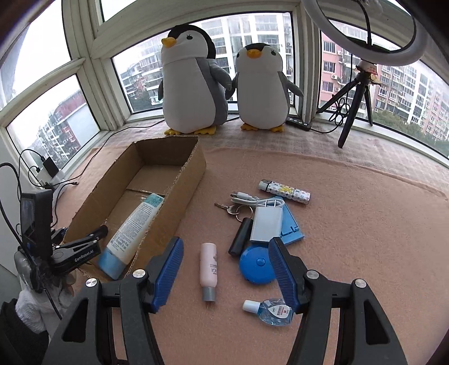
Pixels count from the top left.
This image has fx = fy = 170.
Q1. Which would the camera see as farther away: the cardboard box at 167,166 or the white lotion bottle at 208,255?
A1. cardboard box

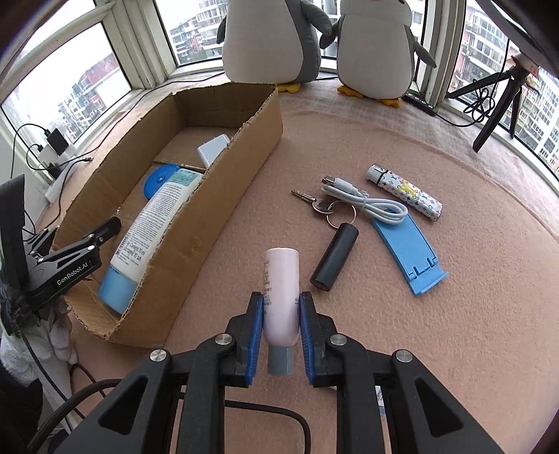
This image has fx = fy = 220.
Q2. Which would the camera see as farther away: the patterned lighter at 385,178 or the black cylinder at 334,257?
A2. patterned lighter

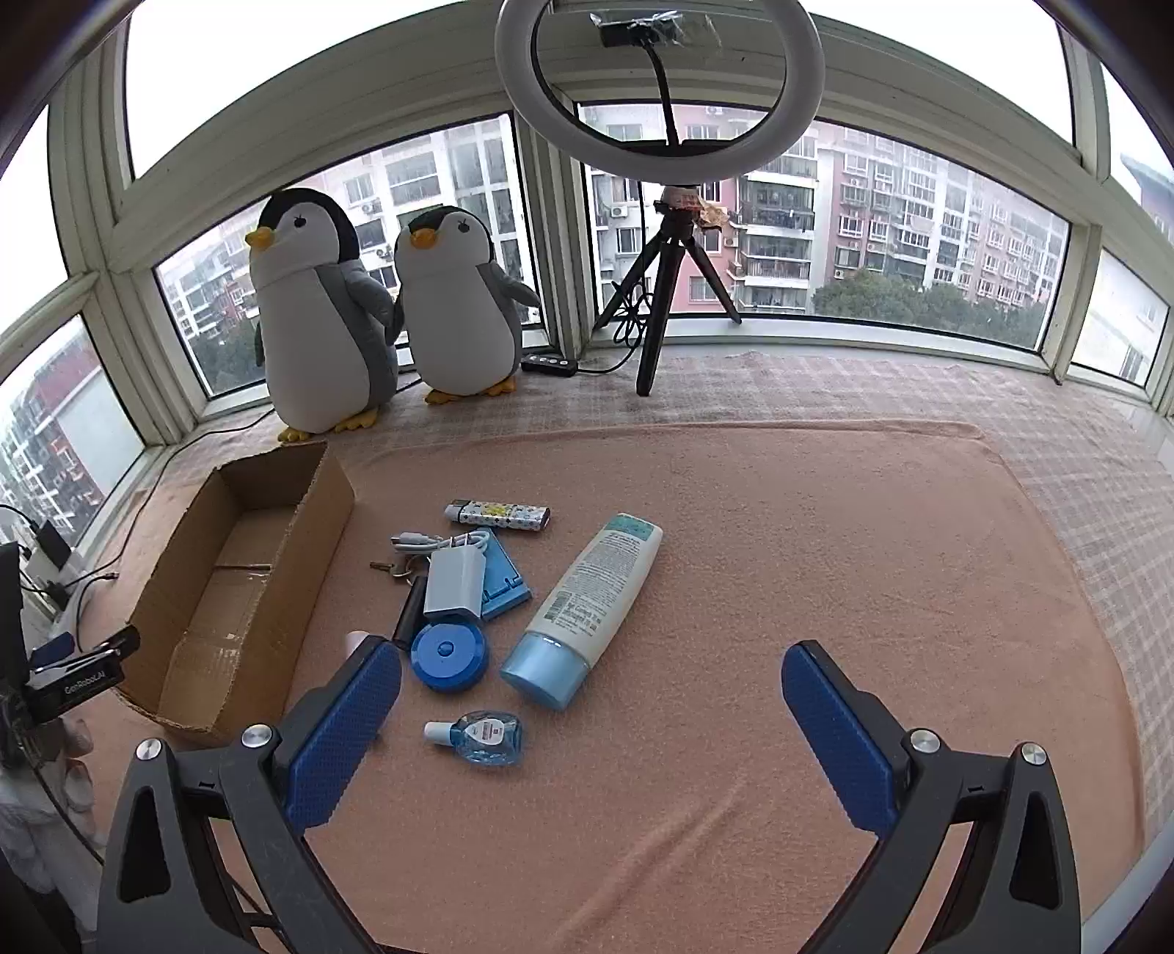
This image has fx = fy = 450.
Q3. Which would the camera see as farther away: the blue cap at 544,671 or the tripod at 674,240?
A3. tripod

